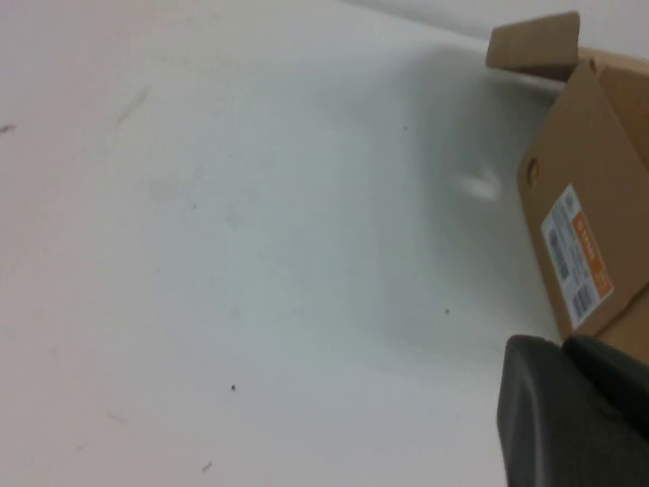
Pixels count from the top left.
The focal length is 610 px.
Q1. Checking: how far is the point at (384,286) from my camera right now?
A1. 45.9 centimetres.

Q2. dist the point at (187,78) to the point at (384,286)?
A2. 27.7 centimetres.

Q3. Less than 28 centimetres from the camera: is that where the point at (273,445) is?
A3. No.

